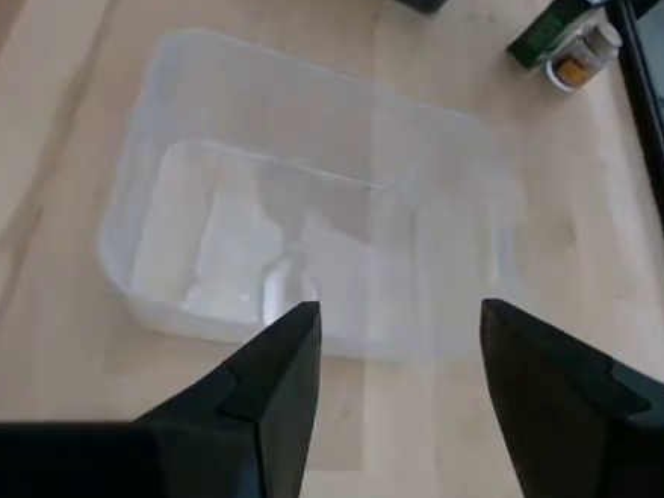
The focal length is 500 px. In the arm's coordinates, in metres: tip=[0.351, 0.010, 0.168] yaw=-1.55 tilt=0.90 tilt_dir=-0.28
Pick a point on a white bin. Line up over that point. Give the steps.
White bin: at (310, 188)
Where the gripper would land: (250, 418)
Gap right in the image ≈ 0.025 m
Gap up in the image ≈ 0.145 m
Image right, in the arm's axes = (cos(yaw), sin(yaw)) = (cos(-1.55), sin(-1.55)) = (0.021, -1.000)
Image up, in the arm's axes = (-sin(yaw), cos(yaw)) = (1.000, 0.021)
Move = gap right × image right + gap up × image up = 0.025 × (0.021, -1.000) + 0.145 × (1.000, 0.021) = (0.146, -0.022) m
New position = tip + move = (0.351, 0.010) + (0.146, -0.022) = (0.497, -0.012) m
Length of the move = √(0.146² + (-0.022)²) = 0.148 m
Lined up before the move (within 0.02 m)? 0.148 ≥ 0.02, so no
